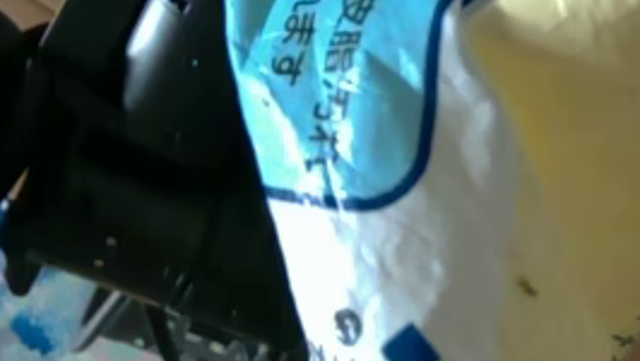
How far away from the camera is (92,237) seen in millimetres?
258

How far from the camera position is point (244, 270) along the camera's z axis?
0.861ft

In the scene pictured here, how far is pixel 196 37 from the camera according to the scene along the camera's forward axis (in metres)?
0.224

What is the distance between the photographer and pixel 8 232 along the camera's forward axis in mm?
260

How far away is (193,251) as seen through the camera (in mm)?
260

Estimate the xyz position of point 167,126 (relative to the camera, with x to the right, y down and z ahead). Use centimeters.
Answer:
(-4.5, -1.7, 23.9)

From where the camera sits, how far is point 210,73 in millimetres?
229

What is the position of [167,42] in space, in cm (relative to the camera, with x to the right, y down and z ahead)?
(-4.3, -4.0, 22.7)

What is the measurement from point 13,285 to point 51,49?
0.083 meters

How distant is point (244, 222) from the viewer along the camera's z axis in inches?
10.17

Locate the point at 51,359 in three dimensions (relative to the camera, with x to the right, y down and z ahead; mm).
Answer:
(-328, 220, 1030)

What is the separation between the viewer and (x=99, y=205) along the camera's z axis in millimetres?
254

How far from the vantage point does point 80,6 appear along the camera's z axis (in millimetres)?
235
